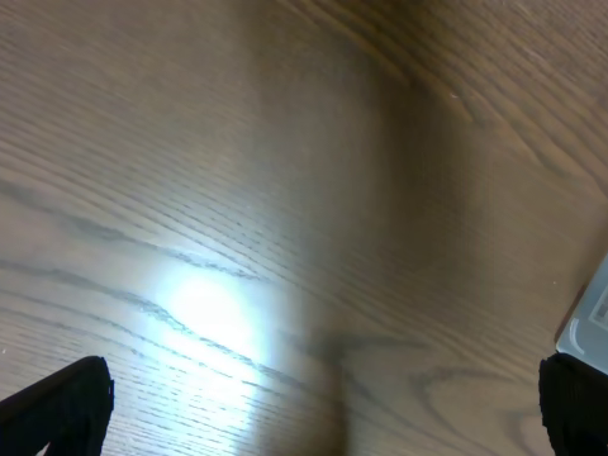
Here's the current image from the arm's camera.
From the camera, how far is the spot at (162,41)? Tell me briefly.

The spot at (162,41) is at a depth of 11.1 inches.

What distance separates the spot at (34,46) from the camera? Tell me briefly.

Along the camera's viewing axis, the spot at (34,46) is 10.9 inches out.

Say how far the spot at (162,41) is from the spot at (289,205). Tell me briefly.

As the crow flies, the spot at (162,41) to the spot at (289,205) is 5.5 inches.

